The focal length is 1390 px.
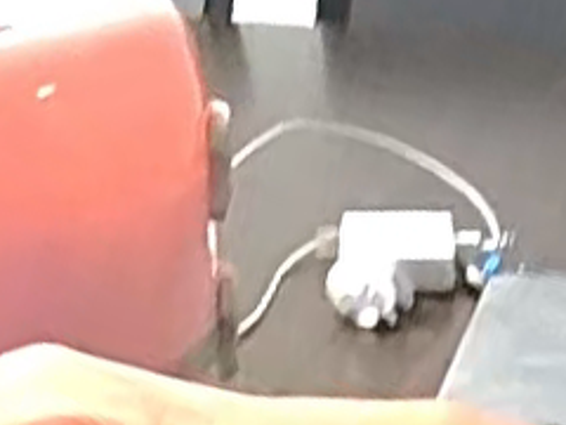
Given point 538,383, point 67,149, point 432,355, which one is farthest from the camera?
point 432,355

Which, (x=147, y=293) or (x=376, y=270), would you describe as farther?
(x=376, y=270)

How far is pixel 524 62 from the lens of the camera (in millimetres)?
1415

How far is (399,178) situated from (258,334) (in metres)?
0.15

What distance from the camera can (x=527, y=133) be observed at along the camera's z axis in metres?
1.50

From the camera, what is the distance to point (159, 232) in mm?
529

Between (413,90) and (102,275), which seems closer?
(102,275)

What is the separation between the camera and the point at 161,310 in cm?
53.5

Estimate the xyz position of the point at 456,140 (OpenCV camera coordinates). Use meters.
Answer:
(0.194, -0.081, 1.563)

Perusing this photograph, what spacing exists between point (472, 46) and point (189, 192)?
957mm

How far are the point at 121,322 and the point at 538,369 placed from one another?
24.2 centimetres

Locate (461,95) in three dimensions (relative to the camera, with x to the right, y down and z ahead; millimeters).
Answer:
(191, -126, 1496)

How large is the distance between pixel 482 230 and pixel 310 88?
2.545 ft

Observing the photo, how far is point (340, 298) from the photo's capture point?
767 mm

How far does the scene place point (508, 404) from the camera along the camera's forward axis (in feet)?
2.21

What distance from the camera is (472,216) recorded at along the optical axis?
839 millimetres

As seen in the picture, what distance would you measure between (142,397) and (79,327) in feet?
0.80

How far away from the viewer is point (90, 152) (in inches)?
20.27

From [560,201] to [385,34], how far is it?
0.28 m

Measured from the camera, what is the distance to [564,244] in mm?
1634

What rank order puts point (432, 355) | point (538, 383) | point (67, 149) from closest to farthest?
point (67, 149) → point (538, 383) → point (432, 355)

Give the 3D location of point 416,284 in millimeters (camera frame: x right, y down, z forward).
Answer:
(74, 40, 777)

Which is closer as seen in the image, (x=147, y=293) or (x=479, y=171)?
(x=147, y=293)
